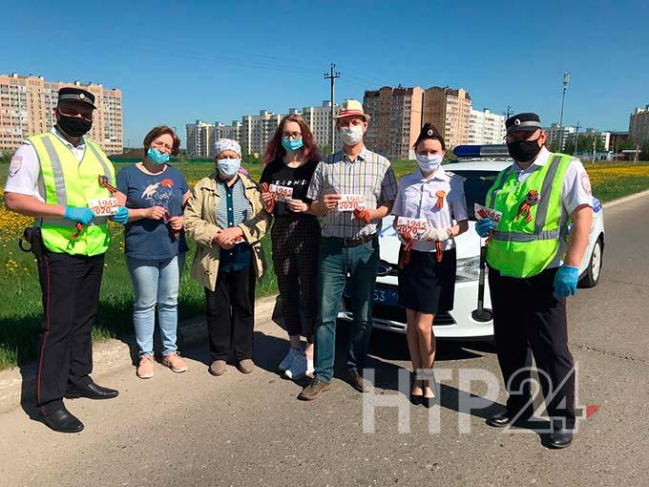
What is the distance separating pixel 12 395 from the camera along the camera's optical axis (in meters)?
3.55

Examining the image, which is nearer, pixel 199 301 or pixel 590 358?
pixel 590 358

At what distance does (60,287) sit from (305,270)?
5.59 ft

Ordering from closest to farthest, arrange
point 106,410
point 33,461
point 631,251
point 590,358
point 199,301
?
point 33,461
point 106,410
point 590,358
point 199,301
point 631,251

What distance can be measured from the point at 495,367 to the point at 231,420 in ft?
7.22

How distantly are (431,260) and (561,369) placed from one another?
1.03m

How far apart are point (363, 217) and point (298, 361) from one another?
4.58 feet

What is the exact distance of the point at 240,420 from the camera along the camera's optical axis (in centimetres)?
342

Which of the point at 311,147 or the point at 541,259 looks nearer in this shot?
the point at 541,259

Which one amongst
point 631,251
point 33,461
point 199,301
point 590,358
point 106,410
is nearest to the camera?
point 33,461

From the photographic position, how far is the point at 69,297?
11.1 feet

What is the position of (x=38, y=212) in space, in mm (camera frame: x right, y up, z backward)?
(-1706, 185, -3105)

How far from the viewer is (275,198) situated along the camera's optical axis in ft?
12.7

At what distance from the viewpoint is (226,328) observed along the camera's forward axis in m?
4.29

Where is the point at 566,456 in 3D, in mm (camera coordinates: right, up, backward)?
(1390, -1225, -2988)

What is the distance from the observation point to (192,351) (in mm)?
4676

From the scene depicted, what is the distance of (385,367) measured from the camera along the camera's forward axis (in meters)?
4.31

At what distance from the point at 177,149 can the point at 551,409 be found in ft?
10.6

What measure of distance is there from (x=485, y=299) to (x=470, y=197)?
1.78 m

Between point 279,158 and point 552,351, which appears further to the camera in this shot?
point 279,158

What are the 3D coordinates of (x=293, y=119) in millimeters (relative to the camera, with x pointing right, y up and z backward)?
(-231, 922, -3879)

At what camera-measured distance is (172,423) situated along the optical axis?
3.38 metres

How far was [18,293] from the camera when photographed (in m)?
5.45
